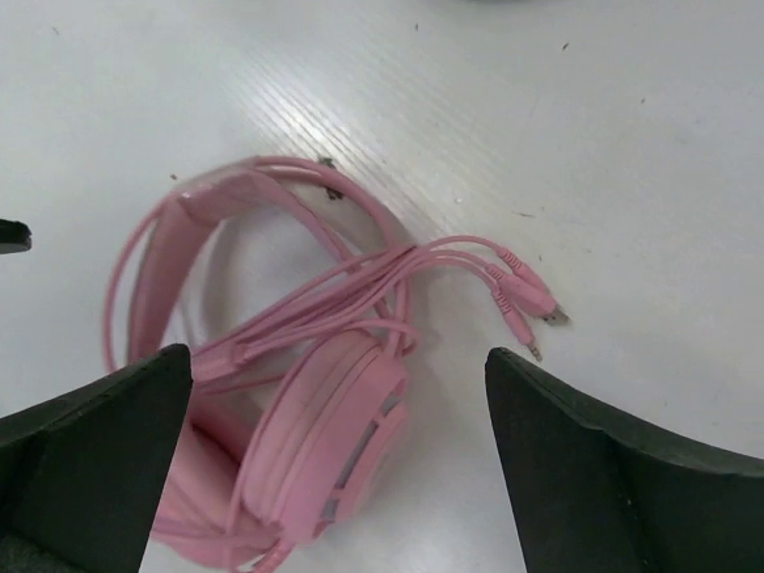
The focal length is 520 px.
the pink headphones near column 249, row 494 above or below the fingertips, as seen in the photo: below
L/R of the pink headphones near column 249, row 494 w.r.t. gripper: left
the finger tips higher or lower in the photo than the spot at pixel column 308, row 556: higher
